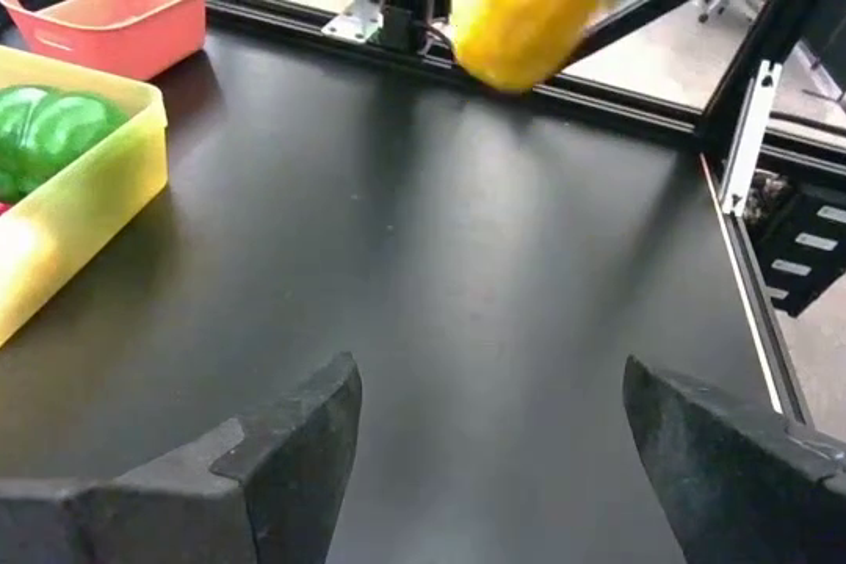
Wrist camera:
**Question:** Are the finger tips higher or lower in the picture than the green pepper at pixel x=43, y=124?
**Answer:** Lower.

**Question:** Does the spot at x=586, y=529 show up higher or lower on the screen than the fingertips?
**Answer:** Lower.

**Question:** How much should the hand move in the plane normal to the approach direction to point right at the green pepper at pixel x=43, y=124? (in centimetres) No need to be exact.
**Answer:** 24 cm to the left, 4 cm up.

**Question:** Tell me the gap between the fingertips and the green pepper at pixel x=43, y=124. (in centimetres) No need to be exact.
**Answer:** About 32 cm.

